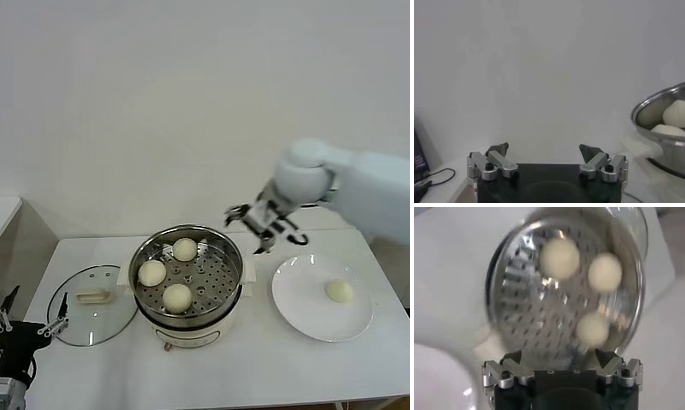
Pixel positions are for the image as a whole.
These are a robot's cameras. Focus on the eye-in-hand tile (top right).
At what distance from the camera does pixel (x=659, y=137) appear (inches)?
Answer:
Depth: 12.0 inches.
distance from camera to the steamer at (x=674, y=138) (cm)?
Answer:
The steamer at (x=674, y=138) sits about 28.1 centimeters away.
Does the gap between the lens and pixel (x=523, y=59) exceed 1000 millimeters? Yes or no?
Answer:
No.
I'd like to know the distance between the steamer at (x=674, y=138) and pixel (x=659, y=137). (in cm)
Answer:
Just about 2.6 centimeters.
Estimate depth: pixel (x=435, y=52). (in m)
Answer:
Close to 0.680 meters.
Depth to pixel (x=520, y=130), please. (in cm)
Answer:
69.4 centimeters or so.
